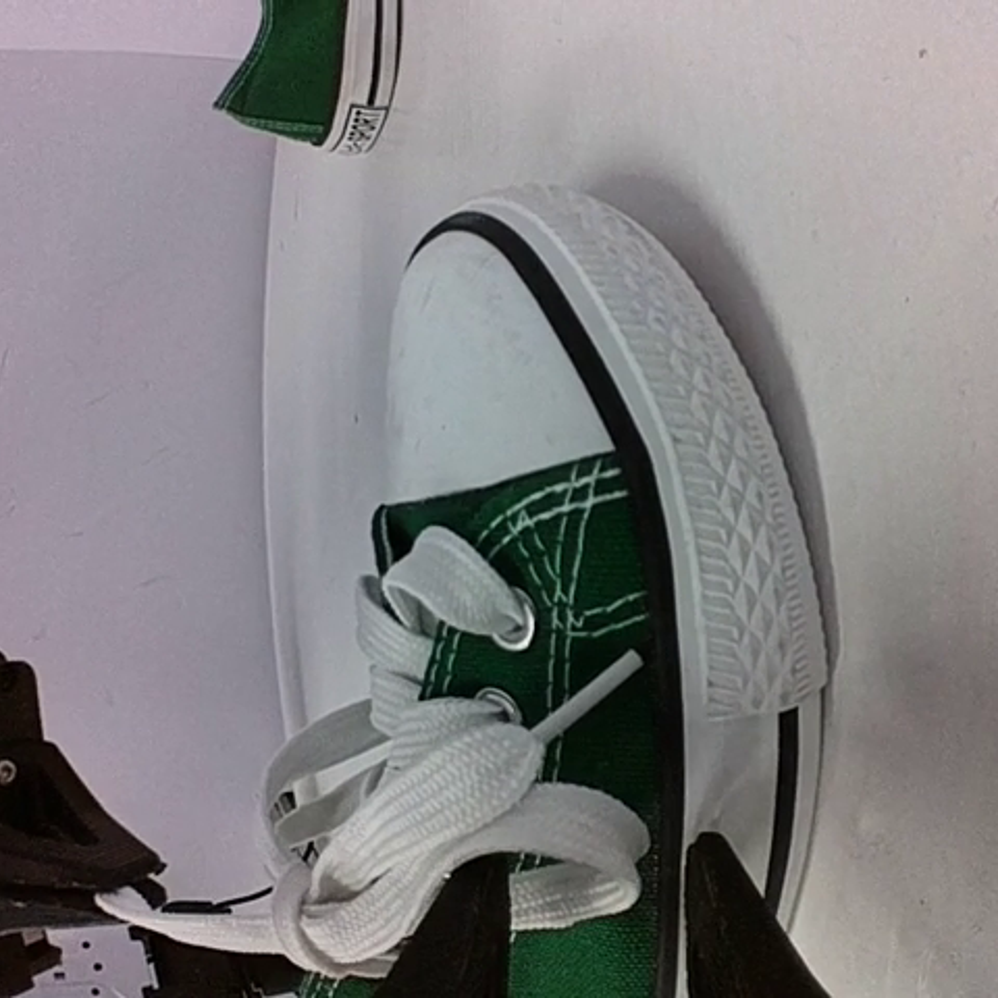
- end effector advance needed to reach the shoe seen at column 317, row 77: 251mm
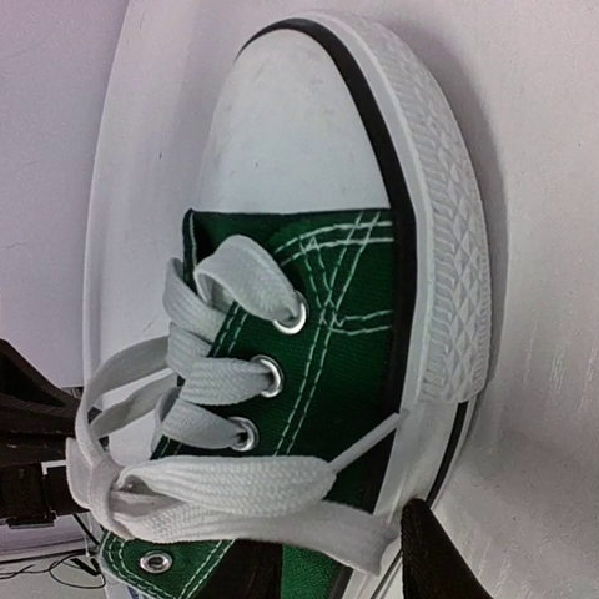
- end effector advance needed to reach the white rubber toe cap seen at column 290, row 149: 27mm
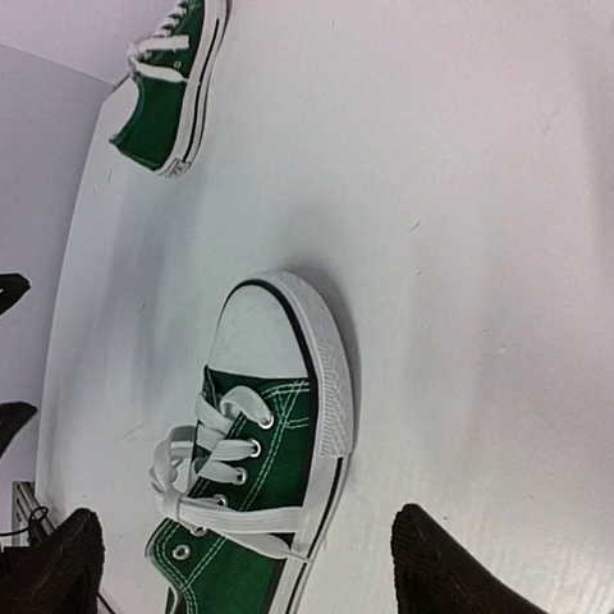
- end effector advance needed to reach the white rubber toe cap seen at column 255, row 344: 126mm
